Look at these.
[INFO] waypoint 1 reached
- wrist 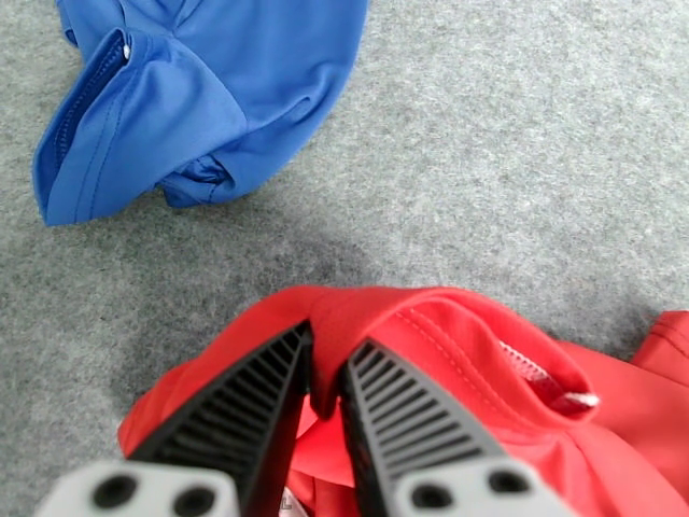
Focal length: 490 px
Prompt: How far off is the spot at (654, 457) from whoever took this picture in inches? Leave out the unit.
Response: 8.6

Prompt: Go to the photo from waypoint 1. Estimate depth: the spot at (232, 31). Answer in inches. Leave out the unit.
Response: 10.6

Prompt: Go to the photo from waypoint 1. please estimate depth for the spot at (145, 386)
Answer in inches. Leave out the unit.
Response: 8.6

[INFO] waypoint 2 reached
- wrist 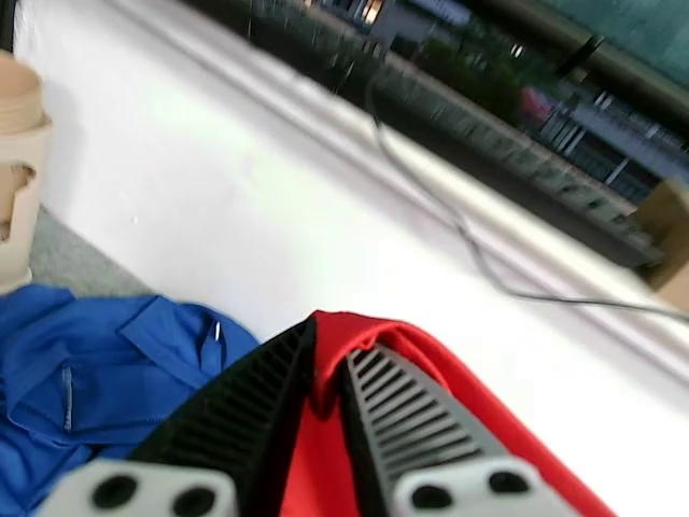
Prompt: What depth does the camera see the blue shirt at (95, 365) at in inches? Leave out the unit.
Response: 15.2

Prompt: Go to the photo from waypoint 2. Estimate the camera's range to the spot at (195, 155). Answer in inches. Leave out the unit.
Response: 16.9

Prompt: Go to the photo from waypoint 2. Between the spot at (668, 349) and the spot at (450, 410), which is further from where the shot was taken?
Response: spot at (668, 349)

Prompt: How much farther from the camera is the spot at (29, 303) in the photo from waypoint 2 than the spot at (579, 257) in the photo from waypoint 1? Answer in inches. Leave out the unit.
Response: 5.4

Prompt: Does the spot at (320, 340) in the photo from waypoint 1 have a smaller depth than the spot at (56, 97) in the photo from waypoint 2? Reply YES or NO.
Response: YES

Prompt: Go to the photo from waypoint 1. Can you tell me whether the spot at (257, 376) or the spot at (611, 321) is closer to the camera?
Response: spot at (257, 376)

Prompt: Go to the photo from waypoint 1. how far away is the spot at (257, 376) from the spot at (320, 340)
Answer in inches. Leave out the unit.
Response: 1.0

